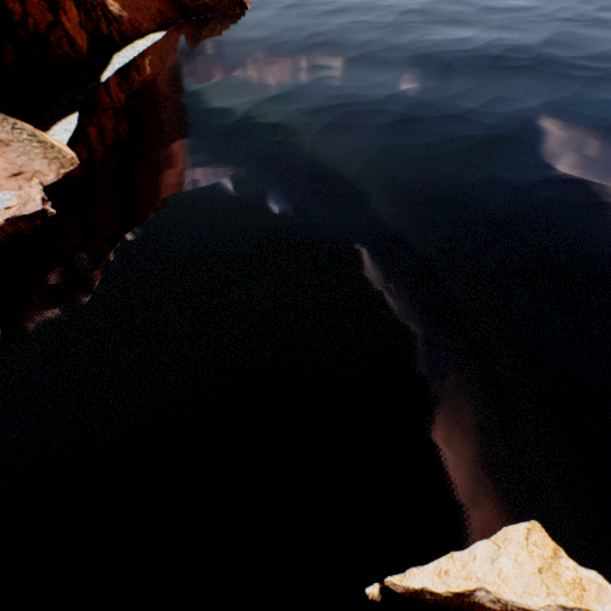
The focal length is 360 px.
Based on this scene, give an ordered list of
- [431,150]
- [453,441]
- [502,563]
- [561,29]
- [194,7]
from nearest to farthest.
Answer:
[502,563] → [453,441] → [431,150] → [561,29] → [194,7]

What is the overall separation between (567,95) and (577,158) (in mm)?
5809

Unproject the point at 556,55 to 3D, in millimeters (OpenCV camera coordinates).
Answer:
(13675, -13706, 20373)

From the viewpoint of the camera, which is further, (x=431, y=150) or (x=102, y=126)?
(x=102, y=126)

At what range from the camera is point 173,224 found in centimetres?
1159

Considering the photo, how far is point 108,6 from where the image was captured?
21.2 metres

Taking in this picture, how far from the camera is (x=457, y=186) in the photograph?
12840mm

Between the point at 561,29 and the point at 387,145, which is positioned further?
the point at 561,29

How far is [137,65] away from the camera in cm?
2061

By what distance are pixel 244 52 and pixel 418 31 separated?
11.2 m

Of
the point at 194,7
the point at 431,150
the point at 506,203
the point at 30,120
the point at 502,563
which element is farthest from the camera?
the point at 194,7

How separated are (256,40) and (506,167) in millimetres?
18439

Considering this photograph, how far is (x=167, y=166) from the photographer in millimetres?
13821

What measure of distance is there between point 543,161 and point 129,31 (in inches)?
981

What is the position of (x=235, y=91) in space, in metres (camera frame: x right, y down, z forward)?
(-3.57, -10.87, 18.06)

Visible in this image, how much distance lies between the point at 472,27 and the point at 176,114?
66.8ft

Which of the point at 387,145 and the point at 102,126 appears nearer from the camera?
the point at 387,145

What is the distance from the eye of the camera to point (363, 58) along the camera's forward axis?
20638mm

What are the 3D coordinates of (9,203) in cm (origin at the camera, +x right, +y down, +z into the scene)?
(-1051, -363, 1223)

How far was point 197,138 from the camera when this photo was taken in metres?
15.2

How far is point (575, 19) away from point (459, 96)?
15250 mm

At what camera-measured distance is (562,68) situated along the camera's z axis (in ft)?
63.2

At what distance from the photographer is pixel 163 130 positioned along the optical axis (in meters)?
15.6
